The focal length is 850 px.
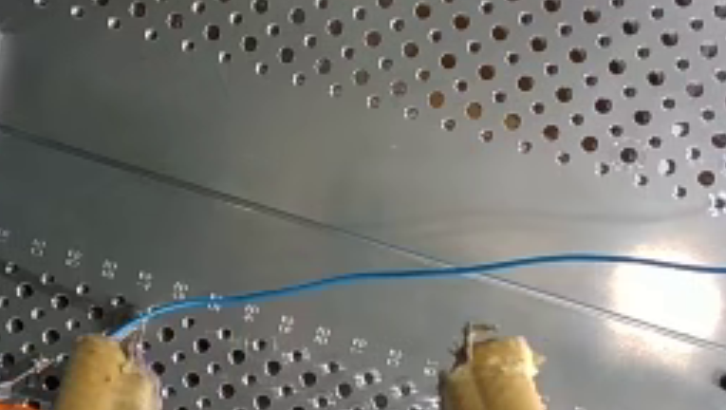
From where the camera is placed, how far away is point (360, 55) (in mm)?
443

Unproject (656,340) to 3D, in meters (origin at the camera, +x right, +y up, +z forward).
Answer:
(0.150, -0.070, 0.453)

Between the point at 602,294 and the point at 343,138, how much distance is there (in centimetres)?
15.6

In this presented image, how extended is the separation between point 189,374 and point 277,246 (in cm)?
8.5

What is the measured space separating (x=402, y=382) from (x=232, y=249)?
0.12m

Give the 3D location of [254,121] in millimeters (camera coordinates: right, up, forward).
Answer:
(-56, 44, 444)

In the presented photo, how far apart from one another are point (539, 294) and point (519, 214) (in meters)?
0.04

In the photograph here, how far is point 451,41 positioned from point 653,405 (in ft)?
0.70

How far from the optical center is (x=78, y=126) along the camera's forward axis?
1.454ft

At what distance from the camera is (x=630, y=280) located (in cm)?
45.1

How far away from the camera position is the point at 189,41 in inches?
17.38

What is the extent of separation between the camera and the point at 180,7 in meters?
0.44

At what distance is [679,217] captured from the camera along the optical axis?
17.70 inches

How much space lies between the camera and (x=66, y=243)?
44.6 cm

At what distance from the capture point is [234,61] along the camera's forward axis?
44.2 cm

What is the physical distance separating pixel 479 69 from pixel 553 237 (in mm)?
94

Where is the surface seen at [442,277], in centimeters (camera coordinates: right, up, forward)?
(4.1, -3.8, 45.0)

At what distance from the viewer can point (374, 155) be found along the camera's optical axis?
44.6cm
